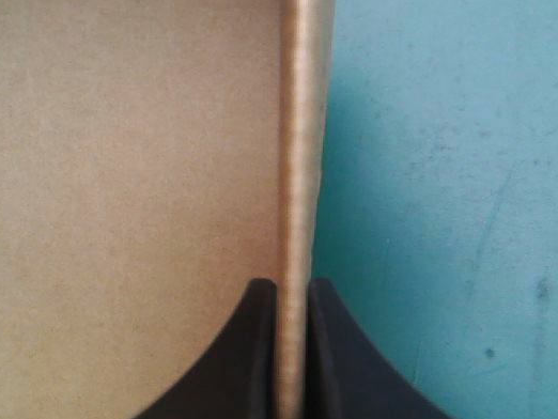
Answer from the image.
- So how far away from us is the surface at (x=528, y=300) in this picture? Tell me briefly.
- The depth of the surface at (x=528, y=300) is 24.8 centimeters.
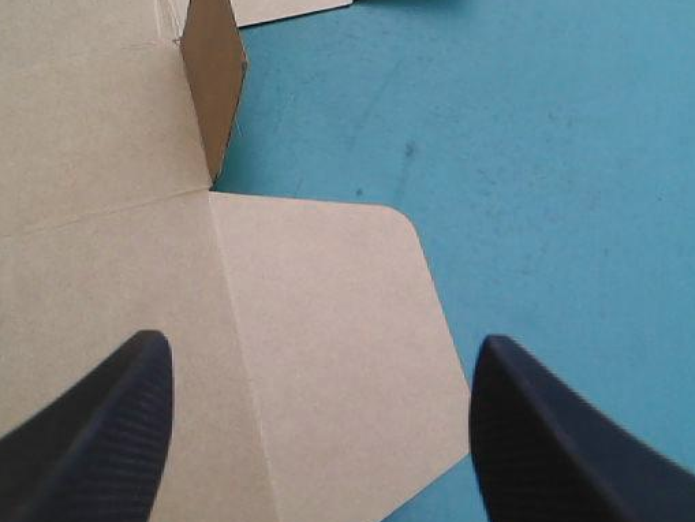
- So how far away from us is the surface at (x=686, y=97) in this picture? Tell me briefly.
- The depth of the surface at (x=686, y=97) is 38.2 centimeters.
